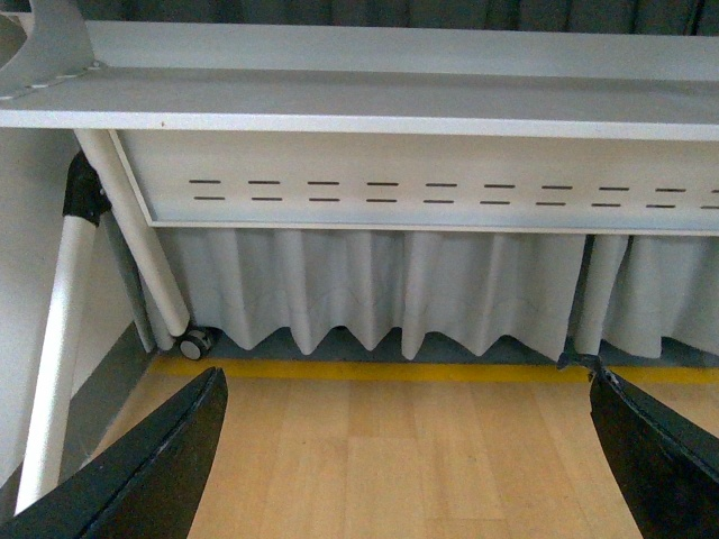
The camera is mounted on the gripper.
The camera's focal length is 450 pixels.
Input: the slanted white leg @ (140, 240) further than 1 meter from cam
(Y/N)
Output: N.
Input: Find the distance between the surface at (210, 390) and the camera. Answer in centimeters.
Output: 9.0 centimeters.
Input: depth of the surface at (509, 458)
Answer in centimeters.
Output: 74.0 centimeters.
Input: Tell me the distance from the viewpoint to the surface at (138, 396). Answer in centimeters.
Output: 80.8 centimeters.
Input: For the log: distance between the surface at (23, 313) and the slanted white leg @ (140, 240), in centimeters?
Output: 18.9 centimeters.
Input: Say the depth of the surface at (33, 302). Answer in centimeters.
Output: 65.2 centimeters.
